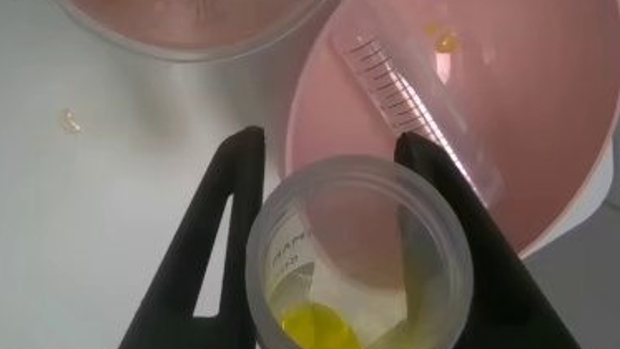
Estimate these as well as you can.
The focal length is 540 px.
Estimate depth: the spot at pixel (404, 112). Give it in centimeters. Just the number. 26.4
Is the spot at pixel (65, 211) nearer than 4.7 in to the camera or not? nope
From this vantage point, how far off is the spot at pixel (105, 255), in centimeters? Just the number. 24.3
